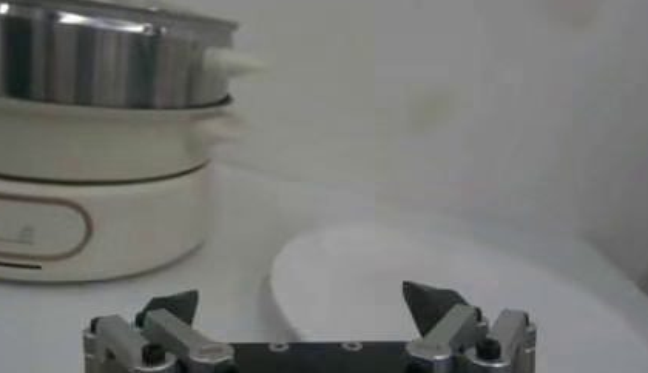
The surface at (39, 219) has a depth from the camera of 36.2 centimeters.
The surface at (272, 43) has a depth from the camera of 74.9 centimeters.
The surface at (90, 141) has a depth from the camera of 35.6 centimeters.
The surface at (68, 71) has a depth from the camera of 33.3 centimeters.
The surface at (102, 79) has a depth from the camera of 34.6 centimeters.
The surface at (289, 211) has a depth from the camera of 65.0 centimeters.
